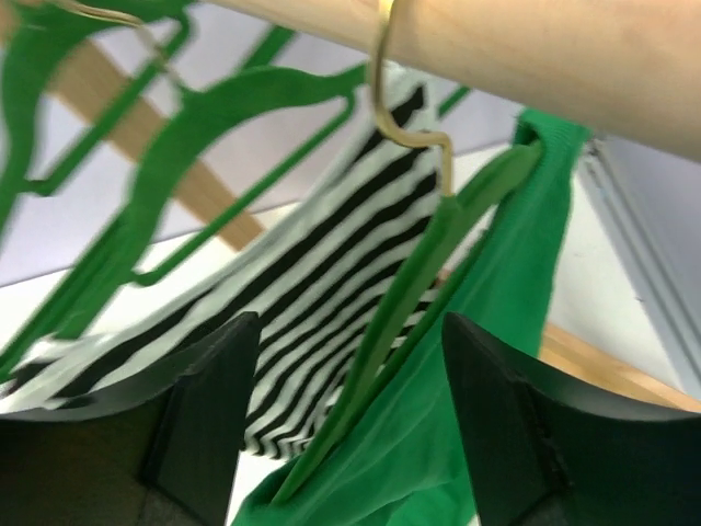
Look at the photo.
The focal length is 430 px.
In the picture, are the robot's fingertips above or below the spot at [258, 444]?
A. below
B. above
B
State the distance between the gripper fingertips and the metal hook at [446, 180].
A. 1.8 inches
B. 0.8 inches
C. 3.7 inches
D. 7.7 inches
D
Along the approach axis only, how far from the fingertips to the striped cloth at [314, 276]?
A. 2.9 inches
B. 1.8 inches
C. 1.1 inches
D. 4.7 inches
D
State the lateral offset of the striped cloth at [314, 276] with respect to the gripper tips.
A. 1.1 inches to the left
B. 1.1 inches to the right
A
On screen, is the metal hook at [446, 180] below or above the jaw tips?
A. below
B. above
B
